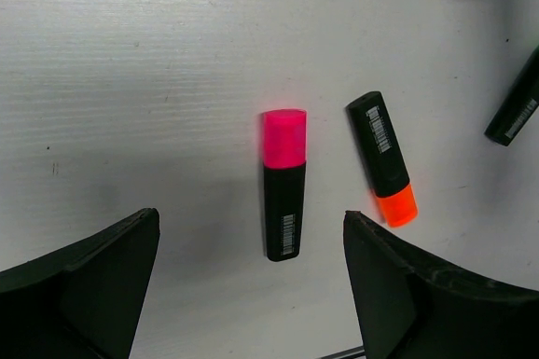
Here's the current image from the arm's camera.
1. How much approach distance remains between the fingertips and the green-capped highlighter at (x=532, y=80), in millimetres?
Approximately 148 millimetres.
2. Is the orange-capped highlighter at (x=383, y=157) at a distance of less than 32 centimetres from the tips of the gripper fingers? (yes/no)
Yes.
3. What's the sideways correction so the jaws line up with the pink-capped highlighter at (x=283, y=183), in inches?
About 0.7 inches right.
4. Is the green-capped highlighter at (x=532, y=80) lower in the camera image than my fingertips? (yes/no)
No.
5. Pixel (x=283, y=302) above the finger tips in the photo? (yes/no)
No.
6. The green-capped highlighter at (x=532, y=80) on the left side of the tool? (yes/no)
No.
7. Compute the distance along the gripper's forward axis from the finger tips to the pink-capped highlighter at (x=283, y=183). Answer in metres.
Estimated 0.059 metres.
